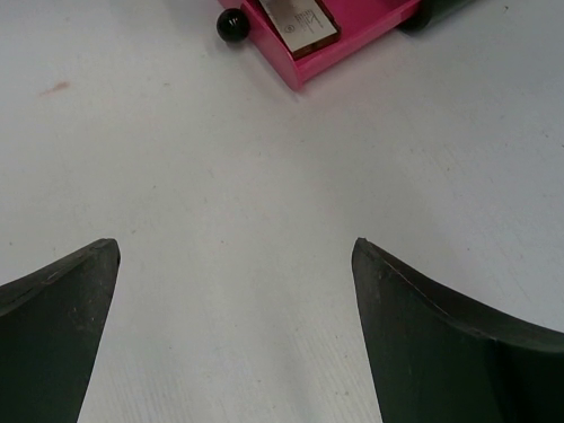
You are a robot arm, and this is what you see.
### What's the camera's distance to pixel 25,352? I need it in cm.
8.9

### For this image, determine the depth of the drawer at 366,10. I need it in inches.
16.2

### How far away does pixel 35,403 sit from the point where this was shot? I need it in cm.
9.3

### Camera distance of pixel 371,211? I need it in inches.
13.9

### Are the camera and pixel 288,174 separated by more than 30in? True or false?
false

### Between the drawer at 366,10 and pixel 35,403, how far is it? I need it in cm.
41.4

